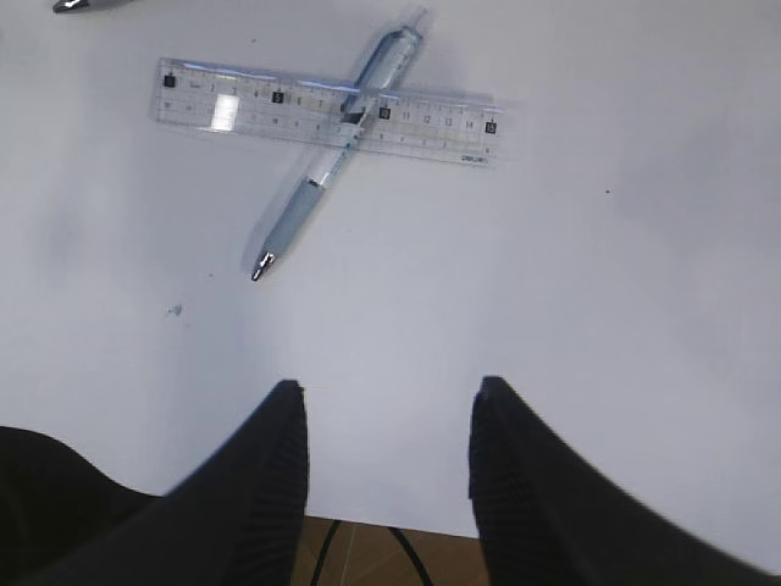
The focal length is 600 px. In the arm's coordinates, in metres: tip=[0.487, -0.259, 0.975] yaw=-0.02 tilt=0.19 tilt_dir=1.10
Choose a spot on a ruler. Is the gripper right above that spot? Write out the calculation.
Ruler: at (201, 97)
Where the gripper would land: (349, 228)
Offset right in the picture ≈ -0.066 m
Offset up in the picture ≈ 0.062 m
Picture right, in the arm's axes = (cos(yaw), sin(yaw)) = (cos(-0.02), sin(-0.02)) = (1.000, -0.020)
Picture up, in the arm's axes = (-sin(yaw), cos(yaw)) = (0.020, 1.000)
Move = offset right × picture right + offset up × picture up = -0.066 × (1.000, -0.020) + 0.062 × (0.020, 1.000) = (-0.065, 0.063) m
Goal = tip + move = (0.487, -0.259) + (-0.065, 0.063) = (0.422, -0.196) m
Distance to move = √((-0.065)² + 0.063²) = 0.091 m
Lined up (within 0.02 m)? 0.091 ≥ 0.02, so no
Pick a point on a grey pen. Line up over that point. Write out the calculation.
Grey pen: at (392, 57)
Where the gripper would land: (349, 228)
Offset right in the picture ≈ 0.020 m
Offset up in the picture ≈ 0.079 m
Picture right, in the arm's axes = (cos(yaw), sin(yaw)) = (cos(-0.02), sin(-0.02)) = (1.000, -0.020)
Picture up, in the arm's axes = (-sin(yaw), cos(yaw)) = (0.020, 1.000)
Move = offset right × picture right + offset up × picture up = 0.020 × (1.000, -0.020) + 0.079 × (0.020, 1.000) = (0.022, 0.079) m
Goal = tip + move = (0.487, -0.259) + (0.022, 0.079) = (0.509, -0.180) m
Distance to move = √(0.022² + 0.079²) = 0.082 m
Lined up before moving (within 0.02 m)? 0.082 ≥ 0.02, so no
